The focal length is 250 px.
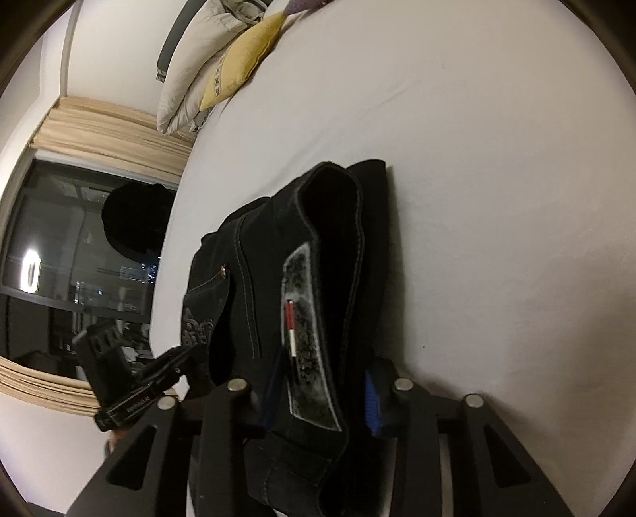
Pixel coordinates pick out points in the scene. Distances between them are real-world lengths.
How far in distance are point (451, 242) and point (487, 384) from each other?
0.060 meters

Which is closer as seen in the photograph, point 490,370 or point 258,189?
point 490,370

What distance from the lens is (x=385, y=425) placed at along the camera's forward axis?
6.0cm

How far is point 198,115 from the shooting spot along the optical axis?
139.4 cm

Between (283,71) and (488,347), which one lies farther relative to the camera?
(283,71)

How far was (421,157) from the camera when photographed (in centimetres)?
10.9

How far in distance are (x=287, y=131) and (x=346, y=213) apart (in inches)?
8.35

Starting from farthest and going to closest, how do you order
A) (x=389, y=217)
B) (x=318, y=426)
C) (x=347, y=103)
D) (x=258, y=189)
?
1. (x=258, y=189)
2. (x=347, y=103)
3. (x=389, y=217)
4. (x=318, y=426)

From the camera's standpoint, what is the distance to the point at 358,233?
10.3 centimetres

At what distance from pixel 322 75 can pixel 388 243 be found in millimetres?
256

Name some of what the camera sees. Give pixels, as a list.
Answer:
- dark window (80, 259)

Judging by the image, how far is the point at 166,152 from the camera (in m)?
2.025

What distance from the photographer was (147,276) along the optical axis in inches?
87.58

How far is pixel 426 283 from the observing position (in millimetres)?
99

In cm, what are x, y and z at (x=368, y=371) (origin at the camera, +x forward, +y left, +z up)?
(8.7, -2.0, -3.7)

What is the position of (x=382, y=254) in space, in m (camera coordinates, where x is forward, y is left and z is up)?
(0.105, -0.028, 0.009)

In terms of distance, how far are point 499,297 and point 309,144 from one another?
0.200 metres

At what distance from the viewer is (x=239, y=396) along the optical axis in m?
0.070
